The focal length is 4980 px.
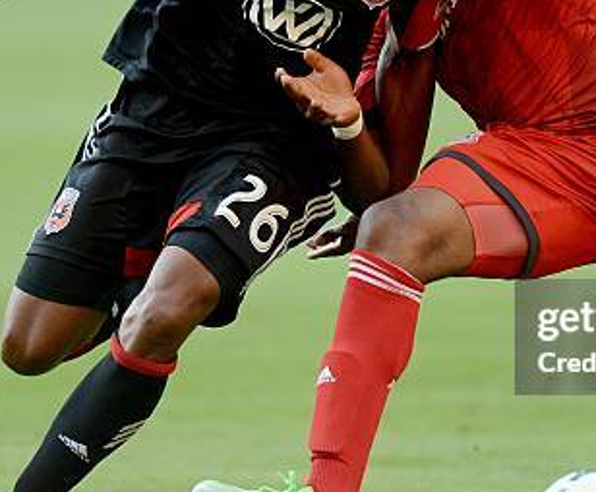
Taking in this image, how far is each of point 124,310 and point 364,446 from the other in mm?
1571

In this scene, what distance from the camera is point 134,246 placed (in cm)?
1427

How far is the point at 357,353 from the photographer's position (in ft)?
42.9

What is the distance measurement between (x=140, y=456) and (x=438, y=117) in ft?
71.3

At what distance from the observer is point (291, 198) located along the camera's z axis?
45.7 ft

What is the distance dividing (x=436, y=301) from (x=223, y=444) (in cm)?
786

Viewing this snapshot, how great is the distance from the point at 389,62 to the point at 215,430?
4.88 meters

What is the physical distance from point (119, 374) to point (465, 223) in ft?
3.40

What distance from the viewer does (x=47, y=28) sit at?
5204cm

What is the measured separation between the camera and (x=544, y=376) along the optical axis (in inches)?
799

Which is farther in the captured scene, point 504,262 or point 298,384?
point 298,384

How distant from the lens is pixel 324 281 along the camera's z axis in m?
27.8

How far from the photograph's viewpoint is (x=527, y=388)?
815 inches

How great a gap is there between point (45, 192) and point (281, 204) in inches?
724

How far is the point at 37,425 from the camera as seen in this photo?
1913 cm

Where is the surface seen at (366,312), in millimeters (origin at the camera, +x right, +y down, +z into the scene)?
(181, 176, 13136)

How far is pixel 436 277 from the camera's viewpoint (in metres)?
13.3

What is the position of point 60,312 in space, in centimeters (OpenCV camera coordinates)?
(-68, 19, 1426)

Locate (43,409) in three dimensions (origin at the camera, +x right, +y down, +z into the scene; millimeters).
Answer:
(-1012, 650, 19851)

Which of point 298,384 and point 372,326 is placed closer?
point 372,326
